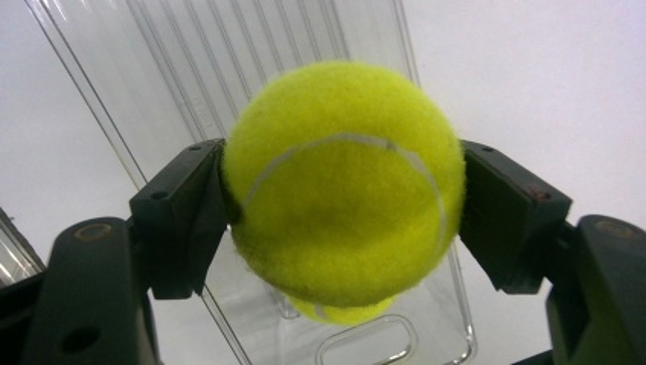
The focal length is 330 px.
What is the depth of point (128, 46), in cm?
15.5
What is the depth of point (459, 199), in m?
0.09
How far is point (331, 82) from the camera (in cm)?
8.3
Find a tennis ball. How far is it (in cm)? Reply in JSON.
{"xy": [343, 161], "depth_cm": 8.0}
